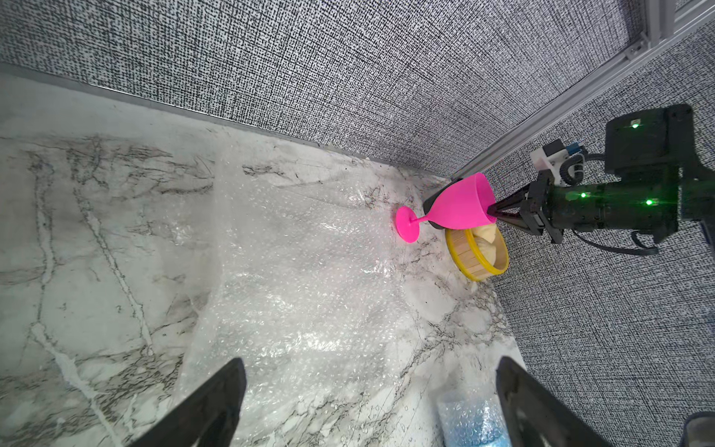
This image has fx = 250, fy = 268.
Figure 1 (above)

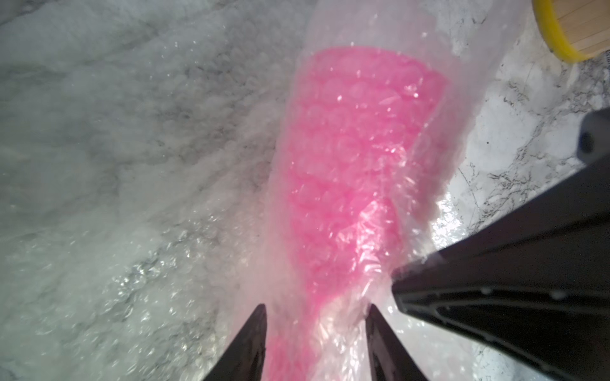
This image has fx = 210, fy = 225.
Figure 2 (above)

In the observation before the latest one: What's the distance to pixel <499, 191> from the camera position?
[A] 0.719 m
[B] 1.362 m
[A]
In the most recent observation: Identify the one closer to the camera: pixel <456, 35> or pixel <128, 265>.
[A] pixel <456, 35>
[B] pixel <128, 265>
[B]
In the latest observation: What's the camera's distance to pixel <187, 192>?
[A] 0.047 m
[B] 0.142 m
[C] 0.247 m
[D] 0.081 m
[B]
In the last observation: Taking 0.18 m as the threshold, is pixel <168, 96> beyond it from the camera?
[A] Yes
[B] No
[B]
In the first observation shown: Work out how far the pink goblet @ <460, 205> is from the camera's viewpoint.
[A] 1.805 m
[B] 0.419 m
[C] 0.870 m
[B]
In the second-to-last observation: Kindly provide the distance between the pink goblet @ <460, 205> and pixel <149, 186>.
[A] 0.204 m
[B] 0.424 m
[B]
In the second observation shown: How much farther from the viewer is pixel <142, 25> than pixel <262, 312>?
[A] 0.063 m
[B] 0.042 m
[B]
